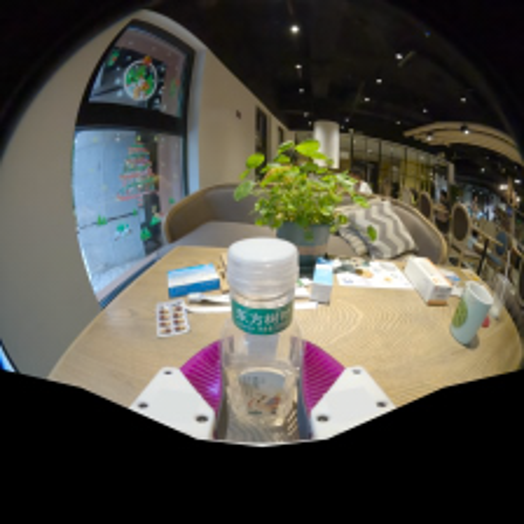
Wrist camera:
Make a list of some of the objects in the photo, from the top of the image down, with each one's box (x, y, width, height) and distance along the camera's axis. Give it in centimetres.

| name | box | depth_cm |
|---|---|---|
| green potted plant | [234, 140, 136, 127] | 39.6 |
| gray sofa | [164, 185, 283, 79] | 151.1 |
| wooden chair | [419, 192, 16, 30] | 210.6 |
| gray patterned pillow | [349, 201, 67, 59] | 107.2 |
| gray patterned pillow | [339, 225, 31, 32] | 125.0 |
| white rectangular box | [405, 257, 46, 47] | 31.6 |
| blue medicine box | [168, 264, 52, 33] | 36.9 |
| white rectangular box | [311, 264, 21, 38] | 36.1 |
| pill blister pack | [157, 299, 32, 38] | 31.6 |

